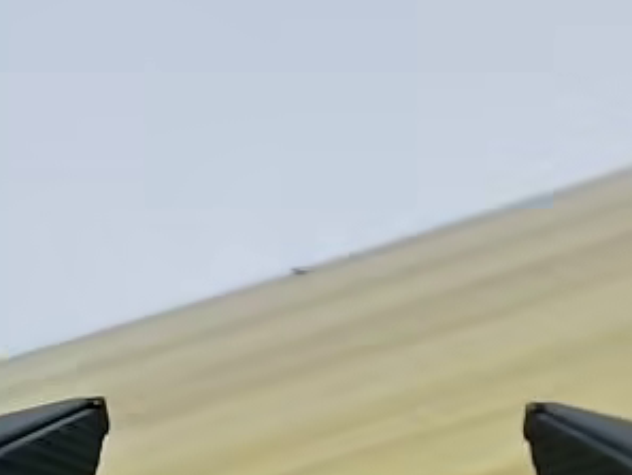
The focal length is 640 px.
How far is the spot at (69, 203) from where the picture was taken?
approximately 28.0 inches
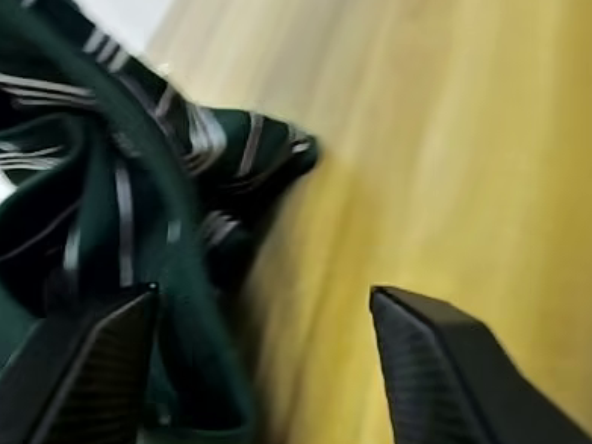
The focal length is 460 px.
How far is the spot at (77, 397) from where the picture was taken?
approximately 2.3 inches
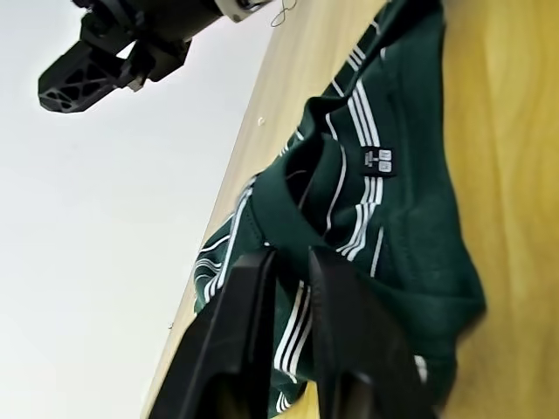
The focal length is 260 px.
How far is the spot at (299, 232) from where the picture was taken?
approximately 4.0 inches
